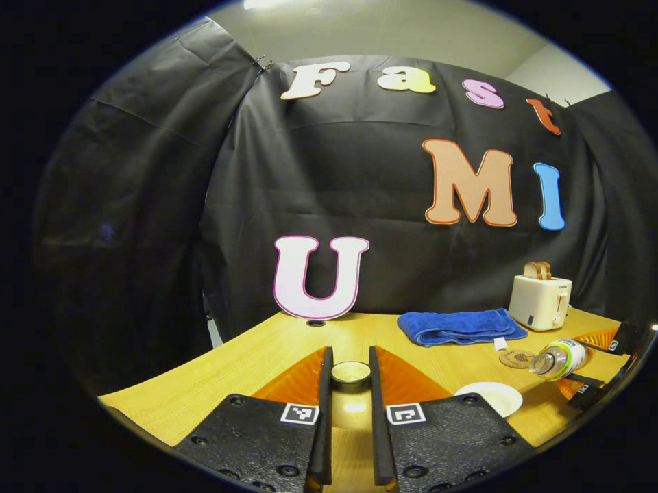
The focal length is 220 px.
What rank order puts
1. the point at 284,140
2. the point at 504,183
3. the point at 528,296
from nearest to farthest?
the point at 528,296, the point at 504,183, the point at 284,140

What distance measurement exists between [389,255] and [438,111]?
0.634 m

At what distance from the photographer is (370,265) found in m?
0.668

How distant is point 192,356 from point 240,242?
46.3cm

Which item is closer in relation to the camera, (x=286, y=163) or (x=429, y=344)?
(x=429, y=344)

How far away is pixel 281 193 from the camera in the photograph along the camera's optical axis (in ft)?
2.327

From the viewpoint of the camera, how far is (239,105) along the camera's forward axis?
0.646 metres

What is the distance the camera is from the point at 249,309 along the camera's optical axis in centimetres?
65.2

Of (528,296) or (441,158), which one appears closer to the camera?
(528,296)

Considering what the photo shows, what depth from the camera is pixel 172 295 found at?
0.488 meters

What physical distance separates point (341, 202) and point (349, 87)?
58.3cm

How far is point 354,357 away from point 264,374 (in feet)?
0.587

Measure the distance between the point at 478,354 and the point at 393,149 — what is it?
699 millimetres

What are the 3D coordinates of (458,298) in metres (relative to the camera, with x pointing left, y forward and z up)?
(-0.407, 0.591, -0.188)

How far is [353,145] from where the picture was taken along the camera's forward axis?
66.7cm

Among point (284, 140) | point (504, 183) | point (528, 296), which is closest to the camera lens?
point (528, 296)

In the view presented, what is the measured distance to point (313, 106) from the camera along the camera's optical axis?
704 millimetres

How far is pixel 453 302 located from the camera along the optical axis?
59.6 cm

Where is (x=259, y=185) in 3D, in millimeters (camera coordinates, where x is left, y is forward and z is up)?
(239, 693, 234)

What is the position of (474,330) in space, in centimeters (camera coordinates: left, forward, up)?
(-35.4, 41.7, -23.8)

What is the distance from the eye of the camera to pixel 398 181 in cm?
63.2

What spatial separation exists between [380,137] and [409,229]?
1.208 ft

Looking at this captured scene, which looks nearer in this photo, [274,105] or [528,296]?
[528,296]
